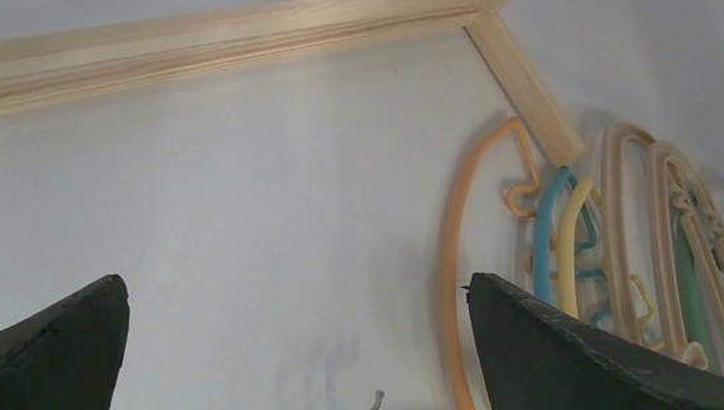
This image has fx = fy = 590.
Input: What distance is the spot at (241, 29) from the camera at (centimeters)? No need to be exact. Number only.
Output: 34
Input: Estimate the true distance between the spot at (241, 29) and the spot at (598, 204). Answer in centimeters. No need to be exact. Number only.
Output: 28
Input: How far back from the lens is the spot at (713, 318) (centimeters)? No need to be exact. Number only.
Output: 46
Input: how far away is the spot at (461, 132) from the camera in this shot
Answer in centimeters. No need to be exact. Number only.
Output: 43
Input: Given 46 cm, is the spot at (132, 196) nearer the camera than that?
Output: yes
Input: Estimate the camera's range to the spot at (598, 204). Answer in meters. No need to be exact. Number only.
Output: 0.44
